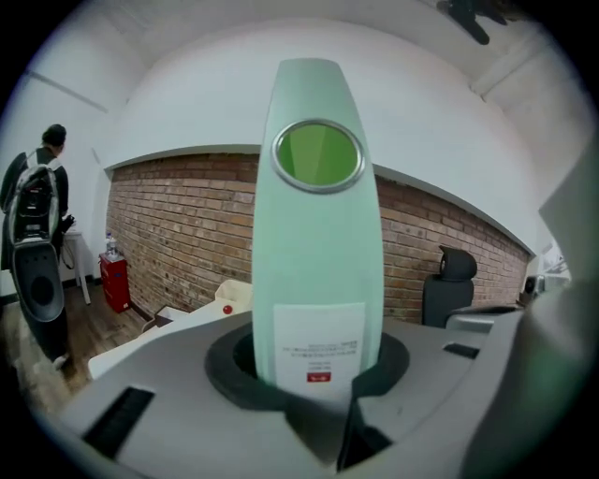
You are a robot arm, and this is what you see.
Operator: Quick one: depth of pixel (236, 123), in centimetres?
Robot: Maybe 53.1cm.
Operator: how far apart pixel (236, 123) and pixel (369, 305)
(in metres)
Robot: 0.826m or so.
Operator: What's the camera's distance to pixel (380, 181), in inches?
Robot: The depth is 25.4in.
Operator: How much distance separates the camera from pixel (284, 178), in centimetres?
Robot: The depth is 6.7cm.
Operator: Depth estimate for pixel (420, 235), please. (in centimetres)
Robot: Looks like 64.8cm.
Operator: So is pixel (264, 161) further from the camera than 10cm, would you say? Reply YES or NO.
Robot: NO.
